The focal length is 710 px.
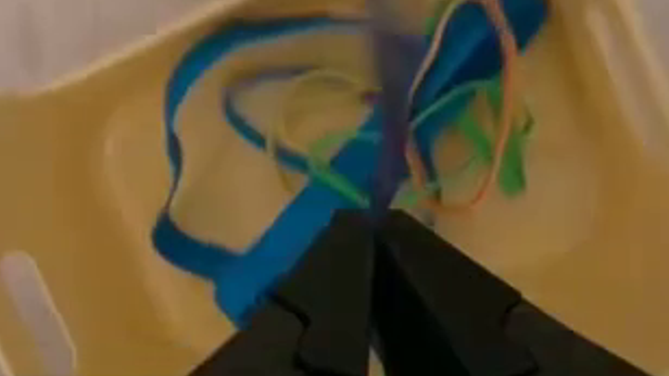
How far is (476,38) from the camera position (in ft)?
0.704

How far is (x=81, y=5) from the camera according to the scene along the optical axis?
268mm

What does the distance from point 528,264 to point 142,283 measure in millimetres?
146

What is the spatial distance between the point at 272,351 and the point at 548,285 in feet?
0.663

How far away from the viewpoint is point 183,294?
27.8 centimetres

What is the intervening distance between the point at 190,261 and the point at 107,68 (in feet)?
0.274

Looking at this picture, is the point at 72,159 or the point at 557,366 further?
the point at 72,159

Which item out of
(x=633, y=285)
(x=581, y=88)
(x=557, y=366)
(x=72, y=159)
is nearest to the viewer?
(x=557, y=366)

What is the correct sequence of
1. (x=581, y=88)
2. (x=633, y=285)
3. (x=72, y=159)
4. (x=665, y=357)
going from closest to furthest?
(x=665, y=357), (x=633, y=285), (x=581, y=88), (x=72, y=159)

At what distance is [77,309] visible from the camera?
0.248 metres

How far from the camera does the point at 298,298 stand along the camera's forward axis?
0.076 metres

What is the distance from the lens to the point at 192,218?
275 millimetres

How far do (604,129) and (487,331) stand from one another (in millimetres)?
187

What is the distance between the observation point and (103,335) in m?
0.254

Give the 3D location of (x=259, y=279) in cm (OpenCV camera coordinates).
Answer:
(-2.6, 3.0, 24.1)

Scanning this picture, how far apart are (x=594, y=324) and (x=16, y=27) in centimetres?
24.0

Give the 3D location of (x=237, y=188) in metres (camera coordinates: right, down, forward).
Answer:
(-0.037, 0.000, 0.269)

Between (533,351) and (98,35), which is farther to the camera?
(98,35)

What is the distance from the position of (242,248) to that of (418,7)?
0.112 meters

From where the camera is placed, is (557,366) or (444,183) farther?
(444,183)

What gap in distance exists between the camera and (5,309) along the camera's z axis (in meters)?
0.222

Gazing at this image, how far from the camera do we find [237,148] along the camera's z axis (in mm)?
266

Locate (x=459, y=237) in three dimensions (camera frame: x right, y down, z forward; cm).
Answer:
(4.4, 1.7, 25.7)
